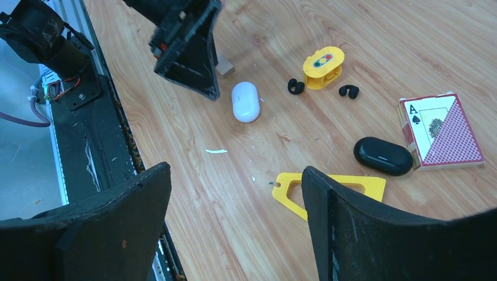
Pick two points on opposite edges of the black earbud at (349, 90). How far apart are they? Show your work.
Real size ≈ 2.6 cm
Edges: (339, 88), (358, 93)
Size in the image = √((358 − 339)² + (93 − 88)²) = 20 px
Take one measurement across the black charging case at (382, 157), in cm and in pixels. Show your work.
Real size ≈ 3.8 cm
Edges: (378, 170), (388, 141)
Size in the image = √((388 − 378)² + (170 − 141)²) = 31 px
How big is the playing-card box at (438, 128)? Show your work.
Real size ≈ 9.2 cm
Edges: (429, 96), (449, 167)
Size in the image = √((449 − 429)² + (167 − 96)²) = 74 px
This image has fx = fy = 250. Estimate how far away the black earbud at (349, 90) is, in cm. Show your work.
Distance = focal length × real size ÷ size in the image = 250 × 2.6 ÷ 20 = 32.5 cm
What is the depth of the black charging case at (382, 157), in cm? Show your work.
Distance = focal length × real size ÷ size in the image = 250 × 3.8 ÷ 31 = 30.6 cm
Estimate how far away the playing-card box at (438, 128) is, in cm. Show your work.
Distance = focal length × real size ÷ size in the image = 250 × 9.2 ÷ 74 = 31.1 cm
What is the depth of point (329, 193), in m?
0.10
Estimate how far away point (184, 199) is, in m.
0.36
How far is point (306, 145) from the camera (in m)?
0.35
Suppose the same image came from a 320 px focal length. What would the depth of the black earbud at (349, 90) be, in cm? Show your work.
Distance = focal length × real size ÷ size in the image = 320 × 2.6 ÷ 20 = 41.6 cm
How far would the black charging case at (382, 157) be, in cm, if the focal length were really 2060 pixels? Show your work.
Distance = focal length × real size ÷ size in the image = 2060 × 3.8 ÷ 31 = 252.5 cm
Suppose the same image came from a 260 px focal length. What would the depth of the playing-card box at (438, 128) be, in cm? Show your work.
Distance = focal length × real size ÷ size in the image = 260 × 9.2 ÷ 74 = 32.3 cm
